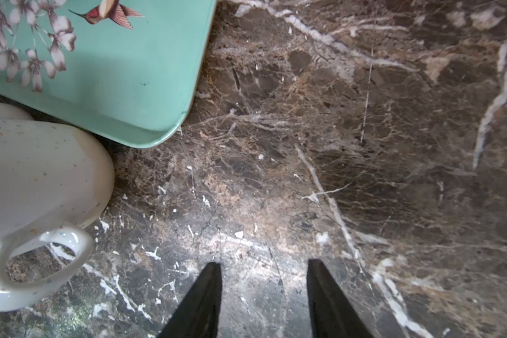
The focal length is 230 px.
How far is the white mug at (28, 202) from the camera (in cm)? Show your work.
True size ≈ 11.2 cm
Endpoints: (28, 119), (28, 305)
Size in pixels = 305 - 119 = 186 px
Depth = focal length × true size / size in pixels = 230 × 11.2 / 186 = 13.8 cm
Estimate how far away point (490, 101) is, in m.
0.132
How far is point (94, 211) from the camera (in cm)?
18.3
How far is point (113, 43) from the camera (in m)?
0.198
